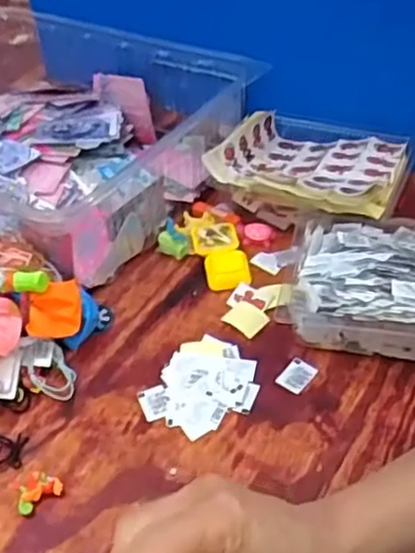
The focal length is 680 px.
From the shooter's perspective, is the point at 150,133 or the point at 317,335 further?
the point at 150,133

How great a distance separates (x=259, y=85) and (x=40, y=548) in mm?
532

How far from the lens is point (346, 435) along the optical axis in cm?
54.4

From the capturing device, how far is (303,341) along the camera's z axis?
61.5cm

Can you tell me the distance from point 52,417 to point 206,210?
29.1 centimetres

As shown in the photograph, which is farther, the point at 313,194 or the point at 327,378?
the point at 313,194

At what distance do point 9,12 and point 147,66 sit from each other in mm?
244

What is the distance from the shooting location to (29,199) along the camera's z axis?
746 millimetres

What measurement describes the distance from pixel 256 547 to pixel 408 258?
0.364 metres

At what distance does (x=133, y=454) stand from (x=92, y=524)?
6.5 cm

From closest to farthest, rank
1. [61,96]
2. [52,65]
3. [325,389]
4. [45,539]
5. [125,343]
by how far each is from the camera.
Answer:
1. [45,539]
2. [325,389]
3. [125,343]
4. [61,96]
5. [52,65]

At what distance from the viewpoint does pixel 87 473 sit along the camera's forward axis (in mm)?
544

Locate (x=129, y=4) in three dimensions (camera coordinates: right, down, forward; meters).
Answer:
(-0.099, -0.343, 0.853)

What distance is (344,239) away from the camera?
2.155 feet

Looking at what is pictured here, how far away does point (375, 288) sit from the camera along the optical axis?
0.571 metres

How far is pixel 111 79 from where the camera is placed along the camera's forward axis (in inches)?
34.85

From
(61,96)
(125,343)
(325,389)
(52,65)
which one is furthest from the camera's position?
(52,65)

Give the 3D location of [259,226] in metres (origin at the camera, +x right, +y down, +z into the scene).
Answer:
(0.056, -0.054, 0.720)

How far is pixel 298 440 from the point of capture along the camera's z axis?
0.547 meters

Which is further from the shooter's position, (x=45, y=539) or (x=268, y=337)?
(x=268, y=337)

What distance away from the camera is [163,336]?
64.5 centimetres

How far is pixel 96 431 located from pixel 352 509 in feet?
0.905

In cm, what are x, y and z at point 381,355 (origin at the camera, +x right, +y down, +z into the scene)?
(15.4, 7.1, 59.7)
